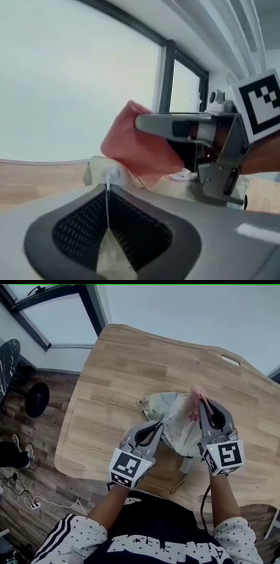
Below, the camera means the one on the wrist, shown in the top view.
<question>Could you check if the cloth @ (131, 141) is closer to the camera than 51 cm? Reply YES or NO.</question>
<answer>YES.</answer>
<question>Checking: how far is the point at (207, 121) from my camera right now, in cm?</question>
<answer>18</answer>
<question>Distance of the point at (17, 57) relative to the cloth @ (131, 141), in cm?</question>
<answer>84</answer>
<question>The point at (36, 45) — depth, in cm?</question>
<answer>58</answer>
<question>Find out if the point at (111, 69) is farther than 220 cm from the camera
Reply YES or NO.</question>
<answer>NO.</answer>
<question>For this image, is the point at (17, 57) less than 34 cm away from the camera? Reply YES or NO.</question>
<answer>NO.</answer>
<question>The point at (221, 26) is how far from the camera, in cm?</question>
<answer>113</answer>
